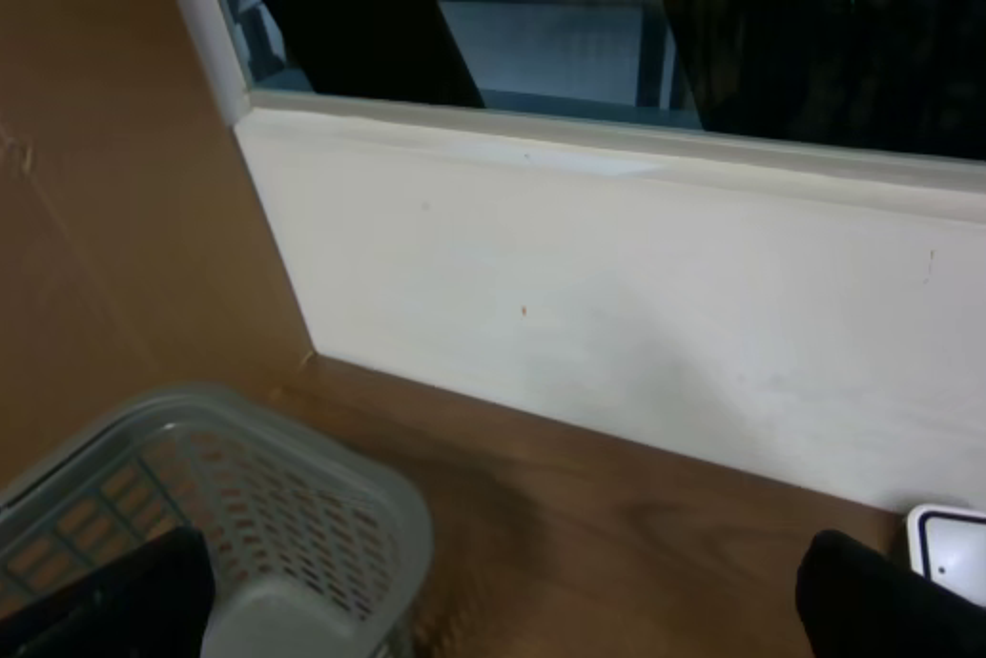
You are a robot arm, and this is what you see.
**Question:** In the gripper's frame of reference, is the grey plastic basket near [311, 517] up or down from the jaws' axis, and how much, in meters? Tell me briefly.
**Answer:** You'd move 0.277 m down.

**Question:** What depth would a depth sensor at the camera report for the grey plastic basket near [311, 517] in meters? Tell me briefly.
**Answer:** 0.504 m or so.

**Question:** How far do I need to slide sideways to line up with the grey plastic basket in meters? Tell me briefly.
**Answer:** Around 0.154 m left.

